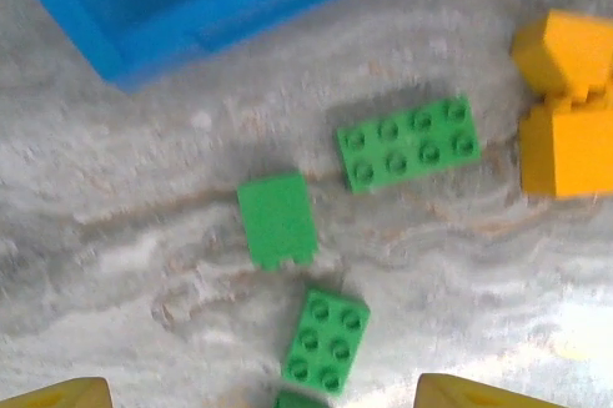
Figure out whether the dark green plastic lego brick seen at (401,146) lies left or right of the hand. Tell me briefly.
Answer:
Right, that's it.
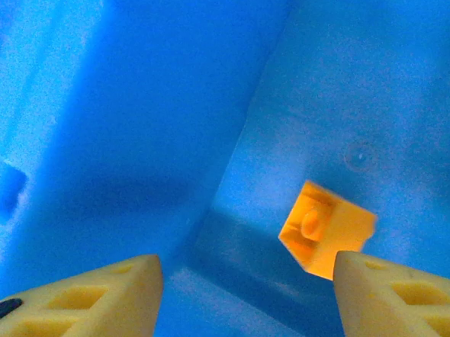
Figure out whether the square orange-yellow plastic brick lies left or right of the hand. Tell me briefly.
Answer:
Right, that's it.
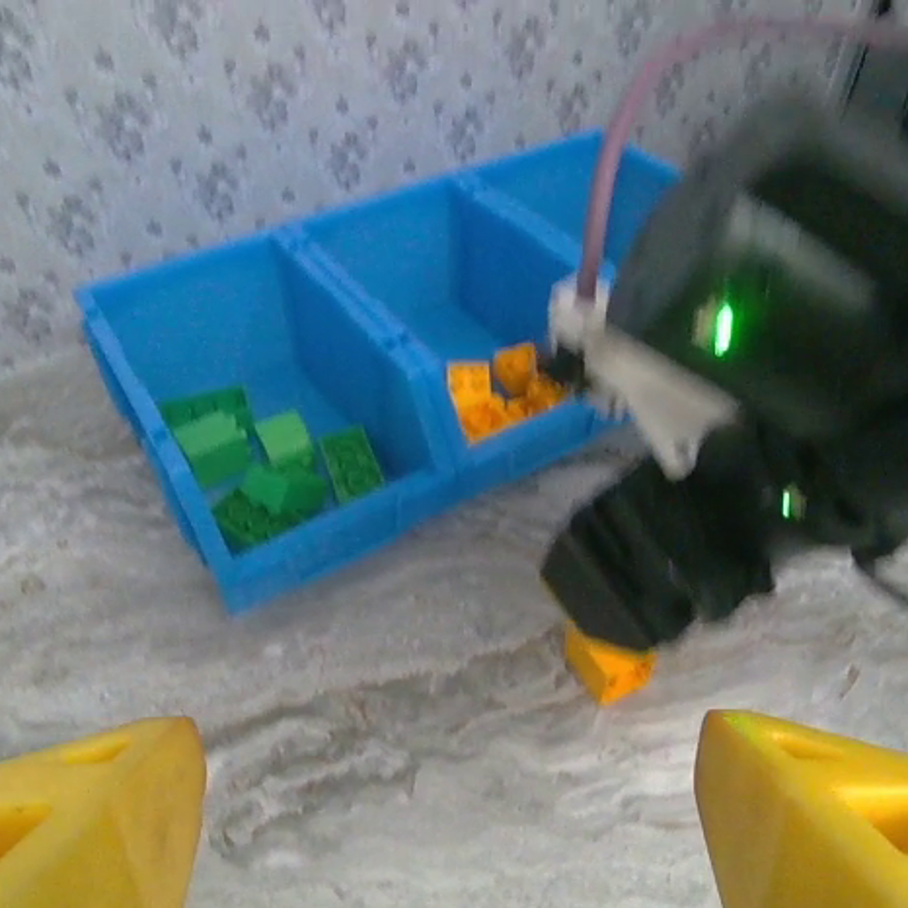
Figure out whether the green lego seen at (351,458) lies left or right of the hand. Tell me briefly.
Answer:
Left, that's it.
